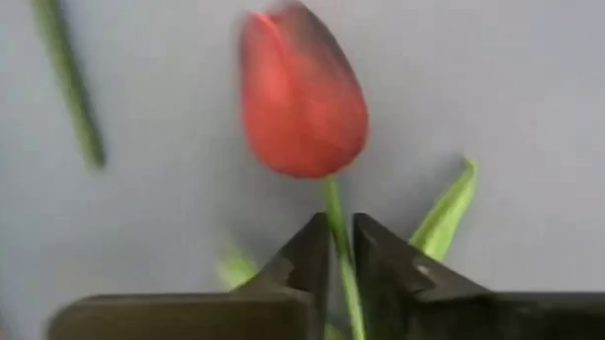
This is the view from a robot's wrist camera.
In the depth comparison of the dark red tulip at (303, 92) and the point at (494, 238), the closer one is the dark red tulip at (303, 92).
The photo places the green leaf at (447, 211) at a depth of 10.7 centimeters.
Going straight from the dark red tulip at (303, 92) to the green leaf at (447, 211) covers 6.4 centimeters.
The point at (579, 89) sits 11.3 centimeters from the camera.
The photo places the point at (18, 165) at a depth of 10.8 centimeters.
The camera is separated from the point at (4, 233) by 11.3 centimeters.
